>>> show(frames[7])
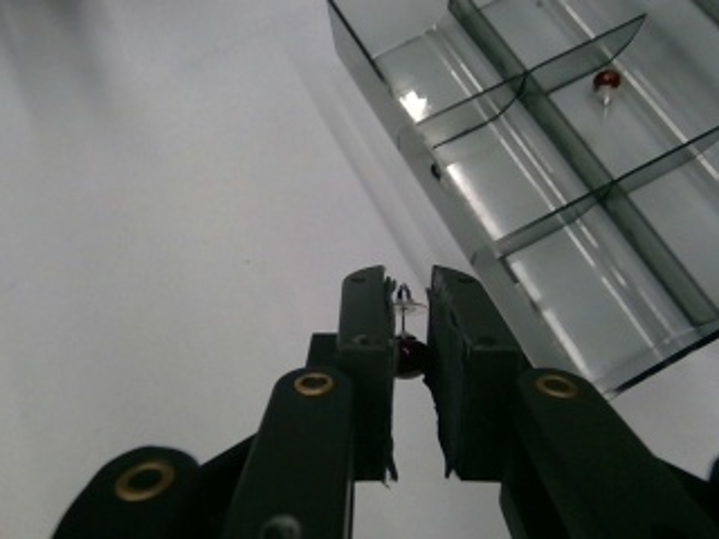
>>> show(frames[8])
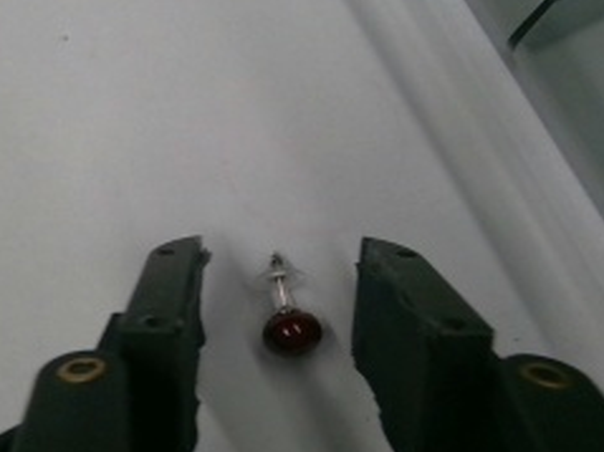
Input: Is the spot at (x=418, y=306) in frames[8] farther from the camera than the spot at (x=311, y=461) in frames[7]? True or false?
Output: true
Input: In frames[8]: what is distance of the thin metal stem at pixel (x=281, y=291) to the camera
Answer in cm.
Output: around 11.1 cm
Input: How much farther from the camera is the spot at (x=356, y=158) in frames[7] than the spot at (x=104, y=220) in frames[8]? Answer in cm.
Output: 11.2 cm
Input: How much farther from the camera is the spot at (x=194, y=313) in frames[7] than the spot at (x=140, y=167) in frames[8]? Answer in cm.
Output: 9.1 cm
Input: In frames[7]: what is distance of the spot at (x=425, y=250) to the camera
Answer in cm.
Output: around 20.5 cm
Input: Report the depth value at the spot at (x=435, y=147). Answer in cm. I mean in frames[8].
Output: around 12.1 cm
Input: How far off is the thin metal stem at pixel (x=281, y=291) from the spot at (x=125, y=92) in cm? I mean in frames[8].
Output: around 5.5 cm
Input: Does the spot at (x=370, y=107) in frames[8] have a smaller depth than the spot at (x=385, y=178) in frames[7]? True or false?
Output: true
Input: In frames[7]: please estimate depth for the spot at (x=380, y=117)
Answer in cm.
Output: around 22.0 cm
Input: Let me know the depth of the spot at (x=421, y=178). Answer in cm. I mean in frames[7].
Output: around 20.8 cm
